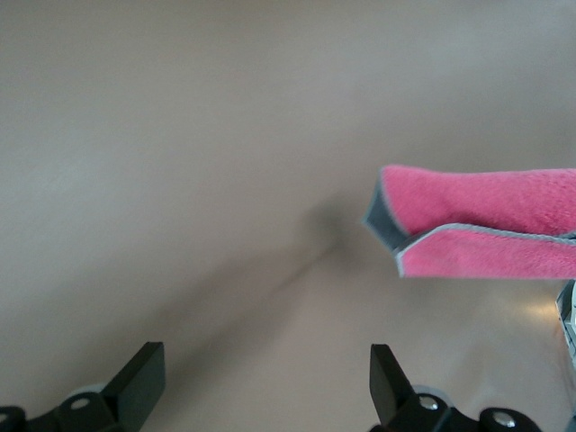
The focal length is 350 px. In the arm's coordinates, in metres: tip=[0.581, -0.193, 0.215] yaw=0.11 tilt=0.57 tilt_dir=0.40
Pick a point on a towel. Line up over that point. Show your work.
Towel: pixel (495, 225)
Going straight down, the gripper lands at: (165, 295)
Gap right in the image ≈ 0.210 m
Gap up in the image ≈ 0.063 m
Image right, in the arm's axes = (cos(yaw), sin(yaw)) = (cos(0.11), sin(0.11)) = (0.994, 0.110)
Image up, in the arm's axes = (-sin(yaw), cos(yaw)) = (-0.110, 0.994)
Move = gap right × image right + gap up × image up = 0.210 × (0.994, 0.110) + 0.063 × (-0.110, 0.994) = (0.202, 0.086) m
New position = tip + move = (0.581, -0.193) + (0.202, 0.086) = (0.783, -0.107) m
Distance to move = √(0.202² + 0.086²) = 0.220 m
Lined up before moving (within 0.02 m)? 0.220 ≥ 0.02, so no
